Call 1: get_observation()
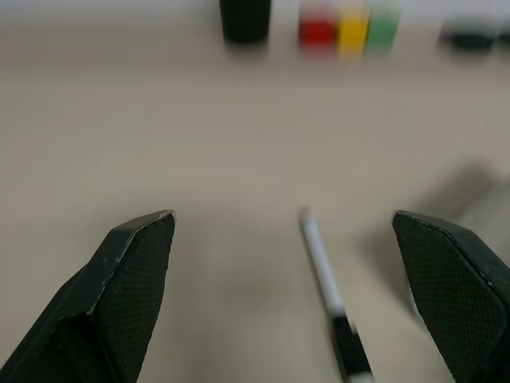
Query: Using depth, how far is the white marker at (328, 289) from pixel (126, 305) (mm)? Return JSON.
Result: {"result_mm": 148}
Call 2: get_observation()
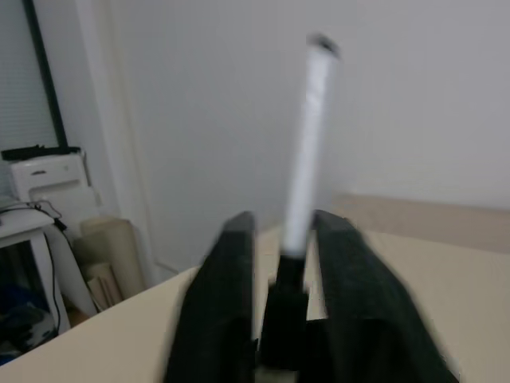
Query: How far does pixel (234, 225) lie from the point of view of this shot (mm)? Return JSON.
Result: {"result_mm": 89}
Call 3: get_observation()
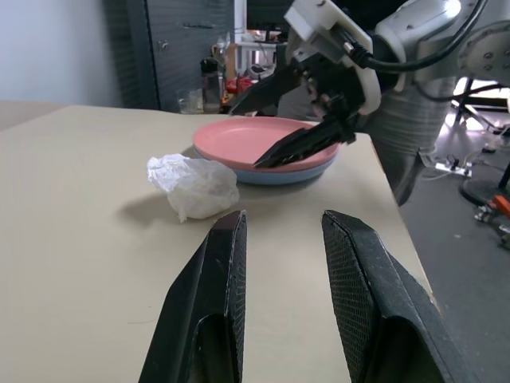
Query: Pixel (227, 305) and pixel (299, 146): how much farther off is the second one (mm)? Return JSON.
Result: {"result_mm": 236}
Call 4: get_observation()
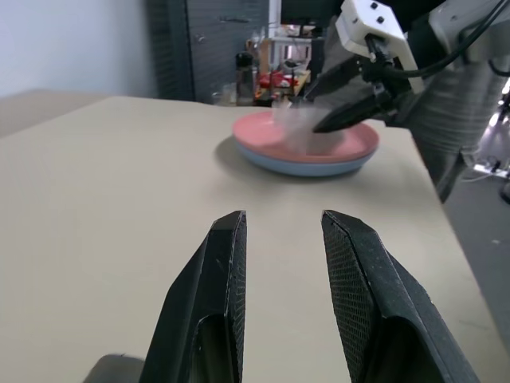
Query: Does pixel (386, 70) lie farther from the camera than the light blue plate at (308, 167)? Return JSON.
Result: {"result": false}
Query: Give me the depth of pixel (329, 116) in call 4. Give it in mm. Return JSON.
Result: {"result_mm": 344}
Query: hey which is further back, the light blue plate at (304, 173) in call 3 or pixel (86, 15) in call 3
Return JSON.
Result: {"result": "pixel (86, 15) in call 3"}
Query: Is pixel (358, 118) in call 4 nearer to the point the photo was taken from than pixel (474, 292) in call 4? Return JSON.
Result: {"result": false}
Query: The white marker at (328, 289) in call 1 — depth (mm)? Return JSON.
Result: {"result_mm": 191}
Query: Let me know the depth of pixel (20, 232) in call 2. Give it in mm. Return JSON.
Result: {"result_mm": 890}
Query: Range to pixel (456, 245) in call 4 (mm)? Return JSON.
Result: {"result_mm": 267}
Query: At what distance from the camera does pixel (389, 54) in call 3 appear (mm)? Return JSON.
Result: {"result_mm": 250}
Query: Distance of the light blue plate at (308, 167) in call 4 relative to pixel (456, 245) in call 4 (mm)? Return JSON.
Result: {"result_mm": 157}
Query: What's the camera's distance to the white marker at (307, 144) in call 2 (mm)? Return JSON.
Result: {"result_mm": 94}
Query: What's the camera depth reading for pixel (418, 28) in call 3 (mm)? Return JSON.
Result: {"result_mm": 246}
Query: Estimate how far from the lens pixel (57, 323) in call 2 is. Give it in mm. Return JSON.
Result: {"result_mm": 1026}
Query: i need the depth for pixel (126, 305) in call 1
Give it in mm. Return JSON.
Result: {"result_mm": 66}
